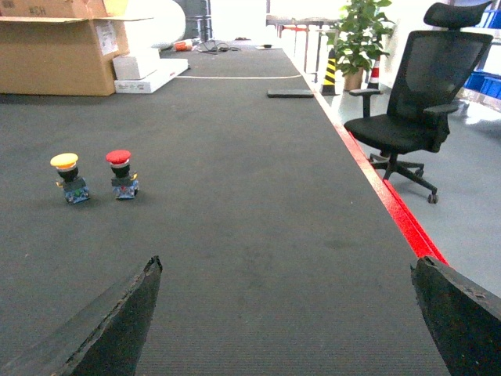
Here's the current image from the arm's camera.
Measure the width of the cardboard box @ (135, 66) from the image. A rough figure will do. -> 4 inches
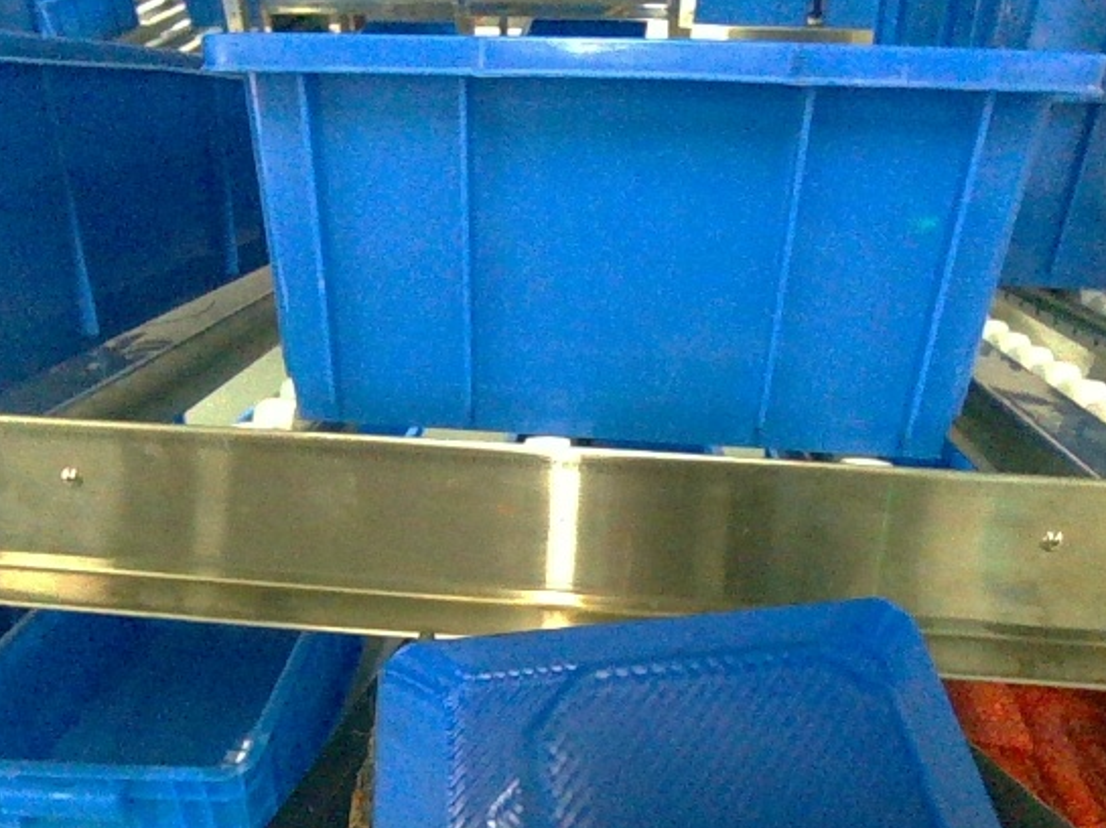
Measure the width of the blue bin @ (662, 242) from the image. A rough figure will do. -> 6 inches
